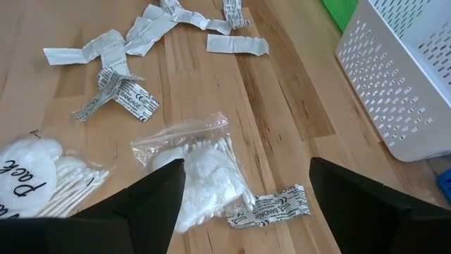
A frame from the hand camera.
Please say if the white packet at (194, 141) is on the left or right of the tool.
left
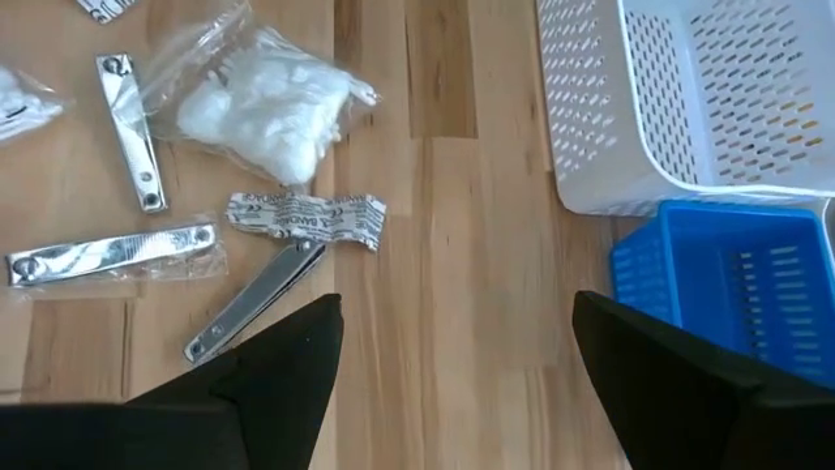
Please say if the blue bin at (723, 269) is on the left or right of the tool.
right
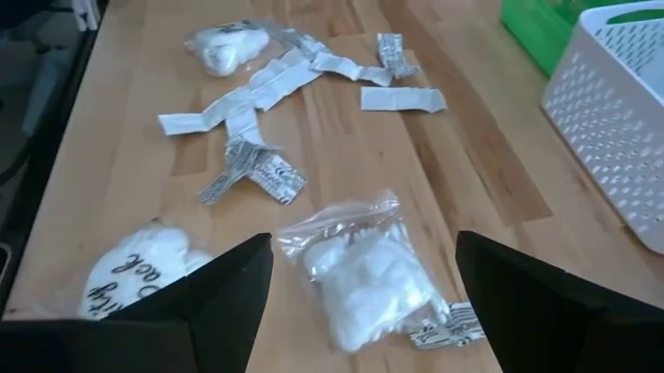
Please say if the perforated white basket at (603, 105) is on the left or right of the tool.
right
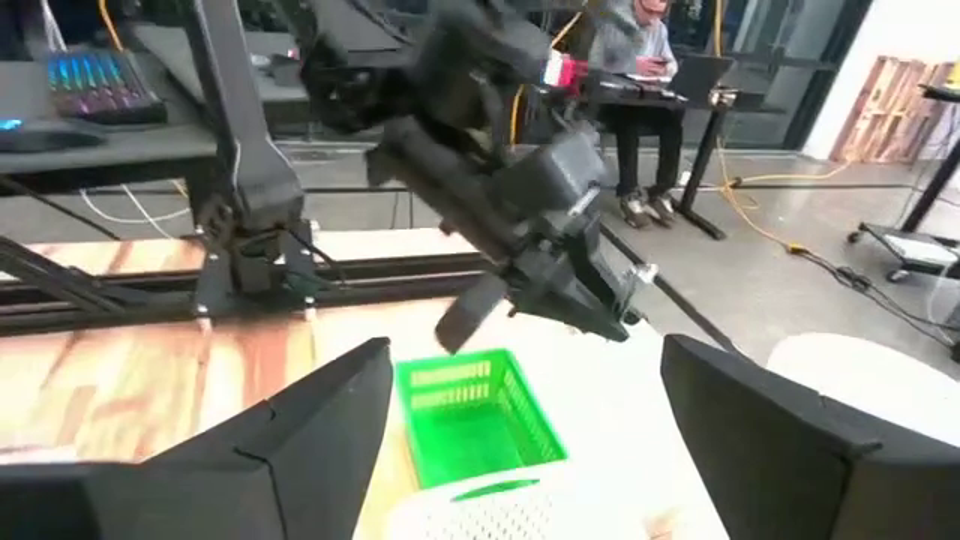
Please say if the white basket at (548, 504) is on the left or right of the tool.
right
